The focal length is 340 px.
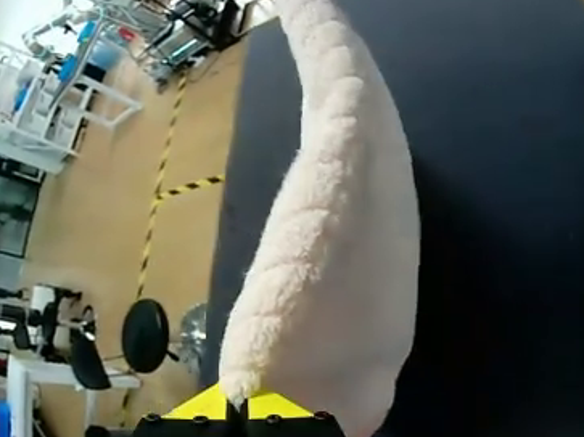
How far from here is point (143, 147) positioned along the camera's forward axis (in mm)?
2262

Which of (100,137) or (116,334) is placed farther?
(100,137)

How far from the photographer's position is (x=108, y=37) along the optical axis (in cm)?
274.9

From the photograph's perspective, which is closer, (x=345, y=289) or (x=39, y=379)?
(x=345, y=289)

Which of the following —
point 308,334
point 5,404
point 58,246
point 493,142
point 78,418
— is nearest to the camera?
point 308,334

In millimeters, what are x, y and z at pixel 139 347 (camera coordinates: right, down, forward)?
(-568, 489, 1128)

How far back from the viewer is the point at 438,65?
1.338 feet

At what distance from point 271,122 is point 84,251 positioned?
2.450m

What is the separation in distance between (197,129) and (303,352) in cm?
199.5

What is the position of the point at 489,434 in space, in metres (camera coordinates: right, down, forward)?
(0.209, 0.201, 0.246)

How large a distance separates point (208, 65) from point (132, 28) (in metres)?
0.671

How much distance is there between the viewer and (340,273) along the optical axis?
12.2 cm

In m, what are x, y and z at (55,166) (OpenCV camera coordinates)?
(-2.660, -0.674, 3.197)

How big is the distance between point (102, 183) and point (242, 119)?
2412mm

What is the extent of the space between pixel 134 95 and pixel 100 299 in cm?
180.3

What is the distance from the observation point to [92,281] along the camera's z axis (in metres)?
2.151

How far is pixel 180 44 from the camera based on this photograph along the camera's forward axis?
6.740 feet

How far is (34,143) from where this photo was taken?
2800mm

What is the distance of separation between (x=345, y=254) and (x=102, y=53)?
13.645 ft

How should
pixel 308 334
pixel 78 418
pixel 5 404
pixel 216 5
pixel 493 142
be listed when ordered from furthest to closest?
pixel 216 5 > pixel 78 418 > pixel 5 404 > pixel 493 142 > pixel 308 334

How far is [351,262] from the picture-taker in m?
0.126

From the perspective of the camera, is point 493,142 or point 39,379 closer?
point 493,142

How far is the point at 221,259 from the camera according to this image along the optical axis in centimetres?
51.8
